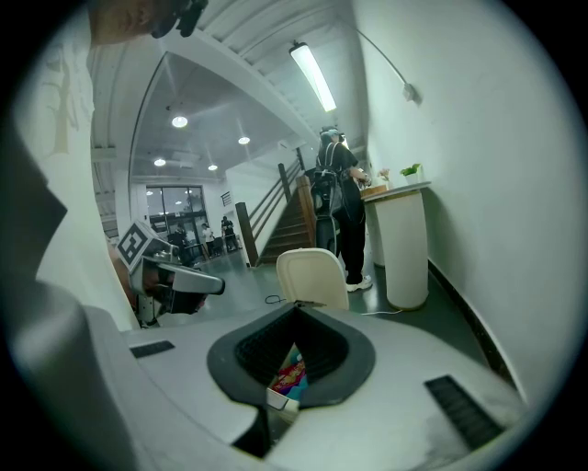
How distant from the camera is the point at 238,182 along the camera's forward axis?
2.79 meters

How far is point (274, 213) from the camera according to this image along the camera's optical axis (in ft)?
11.86

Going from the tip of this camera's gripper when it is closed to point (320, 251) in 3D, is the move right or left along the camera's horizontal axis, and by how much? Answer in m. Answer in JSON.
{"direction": "right", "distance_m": 0.072}

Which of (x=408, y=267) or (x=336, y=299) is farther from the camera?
(x=408, y=267)

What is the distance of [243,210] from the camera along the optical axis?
8.760 ft

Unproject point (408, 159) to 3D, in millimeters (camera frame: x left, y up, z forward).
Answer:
(-1120, 704, 1032)

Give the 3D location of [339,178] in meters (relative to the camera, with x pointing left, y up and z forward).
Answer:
(-0.370, 0.426, 1.049)

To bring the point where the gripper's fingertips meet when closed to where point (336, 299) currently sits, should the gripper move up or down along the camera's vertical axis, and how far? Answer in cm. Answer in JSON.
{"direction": "down", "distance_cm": 12.7}

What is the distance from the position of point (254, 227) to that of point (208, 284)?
9.380 feet

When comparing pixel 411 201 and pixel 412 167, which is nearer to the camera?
pixel 411 201

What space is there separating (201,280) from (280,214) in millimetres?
3738

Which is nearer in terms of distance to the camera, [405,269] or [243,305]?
[405,269]

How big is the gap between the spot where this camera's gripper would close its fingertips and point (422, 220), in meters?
0.91

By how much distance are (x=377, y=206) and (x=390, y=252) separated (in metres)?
0.31

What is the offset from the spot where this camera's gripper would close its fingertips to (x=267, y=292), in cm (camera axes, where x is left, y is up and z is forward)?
(29.7, -65.8, 143.8)

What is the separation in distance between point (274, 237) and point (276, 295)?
1.89 meters

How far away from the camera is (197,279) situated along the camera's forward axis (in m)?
0.17

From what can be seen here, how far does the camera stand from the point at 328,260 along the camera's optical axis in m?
0.33

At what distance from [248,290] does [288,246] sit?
125.5 centimetres

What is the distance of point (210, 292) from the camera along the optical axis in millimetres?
178

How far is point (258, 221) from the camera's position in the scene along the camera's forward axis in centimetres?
302.5

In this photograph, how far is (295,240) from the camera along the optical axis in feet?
9.31

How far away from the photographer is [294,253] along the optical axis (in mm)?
374

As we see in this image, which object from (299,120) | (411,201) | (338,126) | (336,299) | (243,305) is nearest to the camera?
(336,299)

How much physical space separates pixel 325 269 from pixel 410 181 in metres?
1.19

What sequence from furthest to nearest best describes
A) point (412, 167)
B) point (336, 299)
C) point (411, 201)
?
point (412, 167), point (411, 201), point (336, 299)

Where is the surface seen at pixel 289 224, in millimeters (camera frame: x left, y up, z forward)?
(92, 169, 3407)
